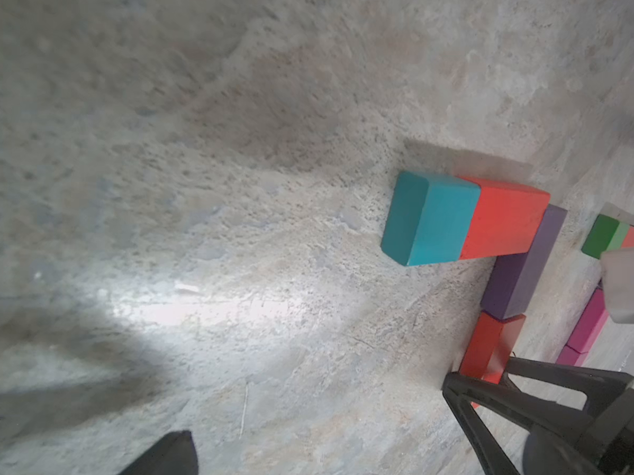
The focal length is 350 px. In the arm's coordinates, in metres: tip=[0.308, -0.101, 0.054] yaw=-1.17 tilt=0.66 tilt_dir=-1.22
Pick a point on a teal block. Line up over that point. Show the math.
Teal block: pixel (427, 220)
Going straight down, the gripper lands at: (288, 351)
Gap right in the image ≈ 0.049 m
Gap up in the image ≈ 0.038 m
Image right, in the arm's axes = (cos(yaw), sin(yaw)) = (cos(-1.17), sin(-1.17)) = (0.390, -0.921)
Image up, in the arm's axes = (-sin(yaw), cos(yaw)) = (0.921, 0.390)
Move = gap right * image right + gap up * image up = 0.049 * (0.390, -0.921) + 0.038 * (0.921, 0.390) = (0.054, -0.030) m
Goal = tip + move = (0.308, -0.101) + (0.054, -0.030) = (0.362, -0.131) m
Length of the move = sqrt(0.054^2 + (-0.030)^2) = 0.062 m
Already lined up (within 0.02 m)? 0.062 >= 0.02, so no
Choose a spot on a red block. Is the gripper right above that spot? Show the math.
Red block: pixel (505, 225)
Going straight down, the gripper lands at: (288, 351)
Gap right in the image ≈ 0.098 m
Gap up in the image ≈ 0.023 m
Image right, in the arm's axes = (cos(yaw), sin(yaw)) = (cos(-1.17), sin(-1.17)) = (0.390, -0.921)
Image up, in the arm's axes = (-sin(yaw), cos(yaw)) = (0.921, 0.390)
Move = gap right * image right + gap up * image up = 0.098 * (0.390, -0.921) + 0.023 * (0.921, 0.390) = (0.059, -0.081) m
Goal = tip + move = (0.308, -0.101) + (0.059, -0.081) = (0.367, -0.182) m
Length of the move = sqrt(0.059^2 + (-0.081)^2) = 0.100 m
Lined up (within 0.02 m)? 0.100 >= 0.02, so no
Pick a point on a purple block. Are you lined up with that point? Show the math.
Purple block: pixel (522, 268)
Going straight down, the gripper lands at: (288, 351)
Gap right in the image ≈ 0.122 m
Gap up in the image ≈ -0.008 m (as if seen from straight overhead; perspective puts the point's pixel above the landing spot)
Image right, in the arm's axes = (cos(yaw), sin(yaw)) = (cos(-1.17), sin(-1.17)) = (0.390, -0.921)
Image up, in the arm's axes = (-sin(yaw), cos(yaw)) = (0.921, 0.390)
Move = gap right * image right + gap up * image up = 0.122 * (0.390, -0.921) + (-0.008) * (0.921, 0.390) = (0.040, -0.115) m
Goal = tip + move = (0.308, -0.101) + (0.040, -0.115) = (0.348, -0.216) m
Length of the move = sqrt(0.040^2 + (-0.115)^2) = 0.122 m
Lined up (within 0.02 m)? 0.122 >= 0.02, so no
